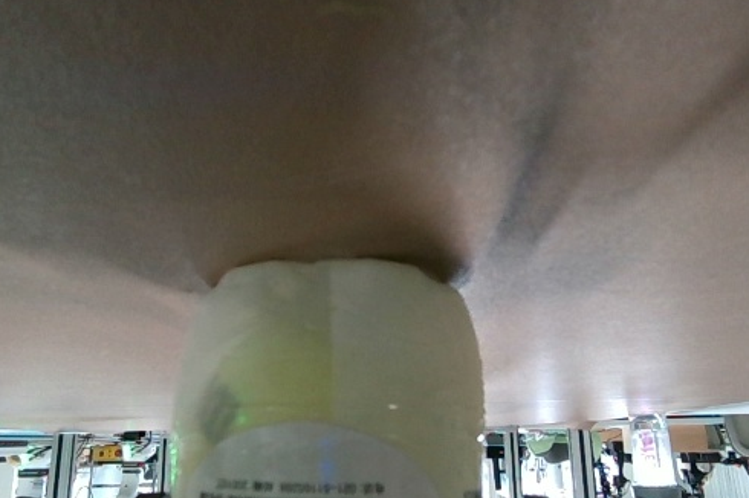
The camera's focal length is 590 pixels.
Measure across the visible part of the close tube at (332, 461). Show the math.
Physical size ≈ 6.4 cm
Opposite edges: (175, 461), (480, 461)
Apparent size = 480 − 175 = 305 px
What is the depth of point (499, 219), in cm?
10.7
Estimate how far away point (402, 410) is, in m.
0.113
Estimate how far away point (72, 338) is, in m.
0.212
